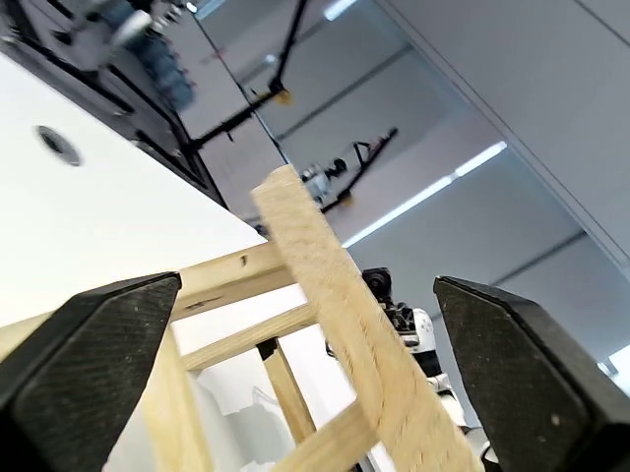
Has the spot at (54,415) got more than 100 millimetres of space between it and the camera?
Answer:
Nope
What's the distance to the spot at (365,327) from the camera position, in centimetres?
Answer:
11.2 centimetres
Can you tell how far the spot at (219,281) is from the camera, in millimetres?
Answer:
147 millimetres
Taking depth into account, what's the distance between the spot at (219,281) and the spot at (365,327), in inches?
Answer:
3.0 inches
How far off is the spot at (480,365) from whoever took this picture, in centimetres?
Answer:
7.3 centimetres
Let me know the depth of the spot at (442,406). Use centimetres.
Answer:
11.5 centimetres
